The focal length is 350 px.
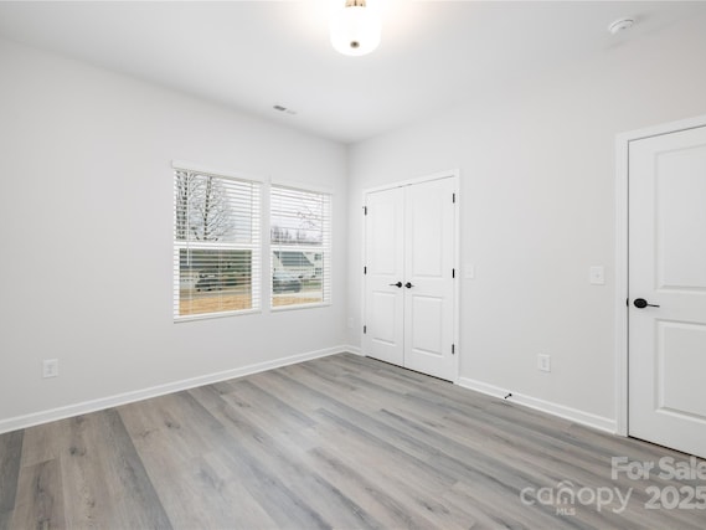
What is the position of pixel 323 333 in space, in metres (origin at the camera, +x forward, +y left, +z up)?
(4.51, 0.39, -0.88)

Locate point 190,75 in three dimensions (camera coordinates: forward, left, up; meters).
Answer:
(2.97, 1.40, 1.63)

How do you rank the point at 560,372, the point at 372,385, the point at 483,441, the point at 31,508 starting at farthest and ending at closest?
the point at 372,385 → the point at 560,372 → the point at 483,441 → the point at 31,508

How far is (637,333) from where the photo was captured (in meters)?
2.55

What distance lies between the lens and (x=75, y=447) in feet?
7.39

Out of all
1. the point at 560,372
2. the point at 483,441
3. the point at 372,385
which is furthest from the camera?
the point at 372,385

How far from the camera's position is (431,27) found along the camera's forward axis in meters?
2.41

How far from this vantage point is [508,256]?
3.20 meters

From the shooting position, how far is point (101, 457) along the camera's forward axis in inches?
84.4

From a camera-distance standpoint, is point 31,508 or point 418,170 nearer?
point 31,508

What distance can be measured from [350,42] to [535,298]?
243 cm

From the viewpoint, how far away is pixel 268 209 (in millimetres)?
3942

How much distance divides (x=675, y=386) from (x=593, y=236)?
1.12 metres

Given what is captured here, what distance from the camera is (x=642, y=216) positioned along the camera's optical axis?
2.52 metres

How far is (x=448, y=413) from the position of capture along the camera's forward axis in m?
2.87

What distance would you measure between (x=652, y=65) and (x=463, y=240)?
1.81 meters

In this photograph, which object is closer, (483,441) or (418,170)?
(483,441)

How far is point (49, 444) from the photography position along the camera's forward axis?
7.44 feet

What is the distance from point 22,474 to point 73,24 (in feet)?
9.38

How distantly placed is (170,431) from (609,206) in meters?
3.60

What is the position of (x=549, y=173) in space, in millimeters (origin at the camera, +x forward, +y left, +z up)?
(2951, -1611, 757)

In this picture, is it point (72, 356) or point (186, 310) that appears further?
point (186, 310)

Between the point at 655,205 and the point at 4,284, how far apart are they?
4602 mm
